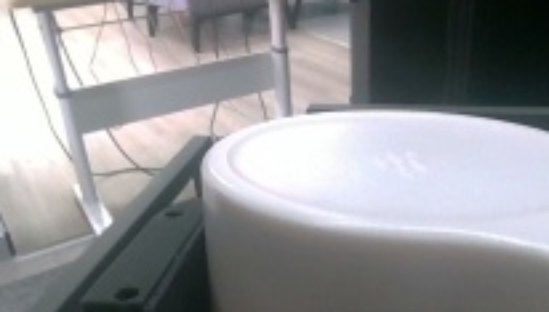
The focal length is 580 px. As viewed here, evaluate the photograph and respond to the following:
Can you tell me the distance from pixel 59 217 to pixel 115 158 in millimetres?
412

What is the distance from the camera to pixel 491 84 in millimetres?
1423

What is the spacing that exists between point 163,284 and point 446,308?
0.119 ft

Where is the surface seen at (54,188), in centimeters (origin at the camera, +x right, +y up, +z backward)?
(-80.8, -12.5, -226.3)

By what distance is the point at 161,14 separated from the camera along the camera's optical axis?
12.237 ft

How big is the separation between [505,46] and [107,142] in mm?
1718

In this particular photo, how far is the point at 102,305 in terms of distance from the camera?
7.1 cm

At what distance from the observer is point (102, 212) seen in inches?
79.09

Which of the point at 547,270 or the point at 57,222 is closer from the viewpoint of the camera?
the point at 547,270

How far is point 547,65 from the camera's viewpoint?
1273 mm

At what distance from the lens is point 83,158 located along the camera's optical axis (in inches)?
79.84

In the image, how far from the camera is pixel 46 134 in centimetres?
276.2

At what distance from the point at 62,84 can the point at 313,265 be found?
77.71 inches

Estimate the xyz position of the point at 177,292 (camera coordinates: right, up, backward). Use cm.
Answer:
(-1.3, -1.8, -7.7)

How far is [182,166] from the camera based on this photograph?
12.45 inches

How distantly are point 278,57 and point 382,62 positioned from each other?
678 millimetres

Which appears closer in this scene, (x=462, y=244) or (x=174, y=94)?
(x=462, y=244)

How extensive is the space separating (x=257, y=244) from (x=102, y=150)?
8.228 ft

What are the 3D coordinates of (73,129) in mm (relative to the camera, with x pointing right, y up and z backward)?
(-636, 80, -1958)

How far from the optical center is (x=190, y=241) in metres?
0.09
